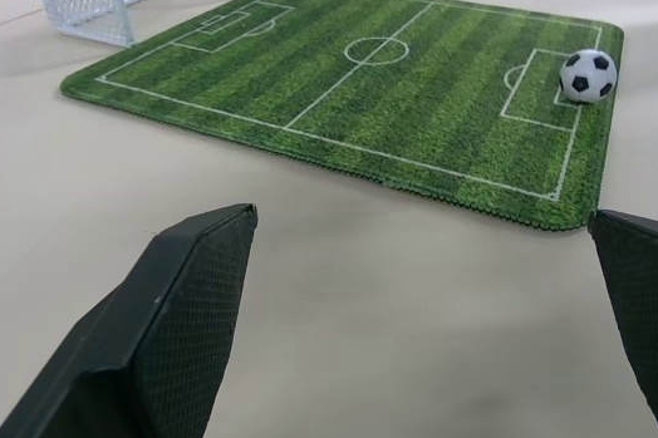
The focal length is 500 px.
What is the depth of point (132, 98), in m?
0.21
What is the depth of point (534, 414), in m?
0.10
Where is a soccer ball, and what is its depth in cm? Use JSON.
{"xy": [588, 77], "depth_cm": 20.1}
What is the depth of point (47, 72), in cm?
23.2
